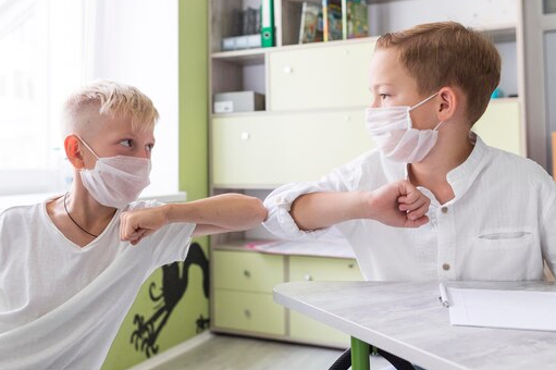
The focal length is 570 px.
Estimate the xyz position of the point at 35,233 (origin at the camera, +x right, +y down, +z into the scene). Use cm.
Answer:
(-50, 10, 117)

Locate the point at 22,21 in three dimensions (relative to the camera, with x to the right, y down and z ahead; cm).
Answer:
(-118, -75, 263)

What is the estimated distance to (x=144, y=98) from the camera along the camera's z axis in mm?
1262

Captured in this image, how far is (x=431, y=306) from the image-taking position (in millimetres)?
901

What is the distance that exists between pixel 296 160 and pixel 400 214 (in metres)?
1.87

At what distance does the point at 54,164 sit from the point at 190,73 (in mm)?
845

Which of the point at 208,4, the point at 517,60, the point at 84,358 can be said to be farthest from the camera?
the point at 208,4

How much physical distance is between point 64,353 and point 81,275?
0.15 metres

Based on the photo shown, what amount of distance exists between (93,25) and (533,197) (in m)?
2.43

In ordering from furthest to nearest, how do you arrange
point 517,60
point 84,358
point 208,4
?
point 208,4 → point 517,60 → point 84,358

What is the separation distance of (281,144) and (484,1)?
1.23 metres

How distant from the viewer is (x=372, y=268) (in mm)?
1301

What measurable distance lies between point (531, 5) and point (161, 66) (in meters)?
1.87

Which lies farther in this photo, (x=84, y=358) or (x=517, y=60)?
(x=517, y=60)

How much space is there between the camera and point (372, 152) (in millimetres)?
1361

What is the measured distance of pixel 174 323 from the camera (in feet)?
9.40

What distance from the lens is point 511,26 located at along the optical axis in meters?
2.57

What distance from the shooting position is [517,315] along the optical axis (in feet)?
2.74

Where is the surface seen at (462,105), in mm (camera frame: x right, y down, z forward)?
(403, -174, 1261)

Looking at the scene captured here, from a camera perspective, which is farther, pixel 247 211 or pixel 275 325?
pixel 275 325

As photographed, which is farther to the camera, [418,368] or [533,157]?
[533,157]

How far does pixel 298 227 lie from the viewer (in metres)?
1.23

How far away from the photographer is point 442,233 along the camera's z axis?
120 cm
